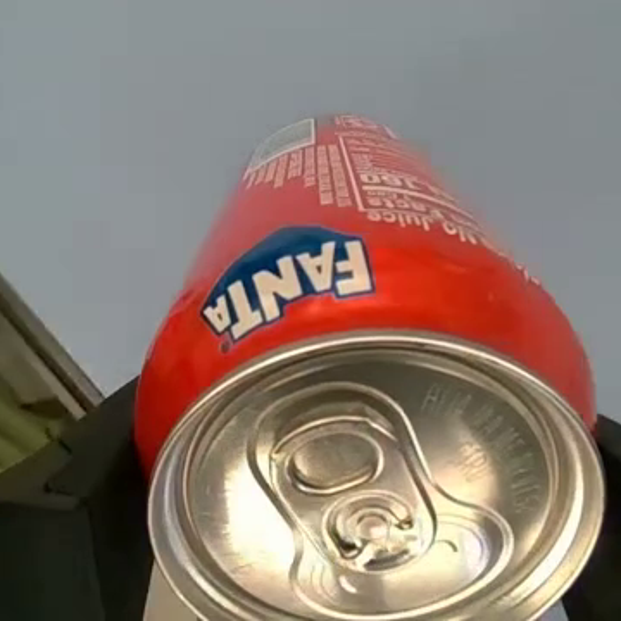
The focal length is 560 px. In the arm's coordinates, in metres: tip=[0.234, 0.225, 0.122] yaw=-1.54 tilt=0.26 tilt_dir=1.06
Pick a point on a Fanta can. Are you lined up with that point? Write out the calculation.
Fanta can: pixel (371, 361)
Spot straight below the gripper: (350, 407)
Gap right in the image ≈ 0.007 m
Gap up in the image ≈ 0.023 m
Image right, in the arm's axes = (cos(yaw), sin(yaw)) = (cos(-1.54), sin(-1.54)) = (0.031, -1.000)
Image up, in the arm's axes = (-sin(yaw), cos(yaw)) = (1.000, 0.031)
Move = gap right * image right + gap up * image up = 0.007 * (0.031, -1.000) + 0.023 * (1.000, 0.031) = (0.023, -0.006) m
Target = tip + move = (0.234, 0.225) + (0.023, -0.006) = (0.257, 0.219) m
Length of the move = sqrt(0.023^2 + (-0.006)^2) = 0.024 m
Lined up (within 0.02 m)? 0.024 >= 0.02, so no
